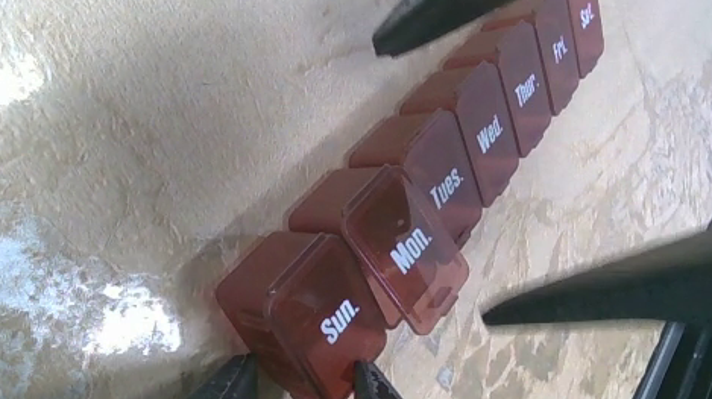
From the tips of the fingers, how far is it to the dark red-brown container strip at (468, 91)? Answer: 10 centimetres
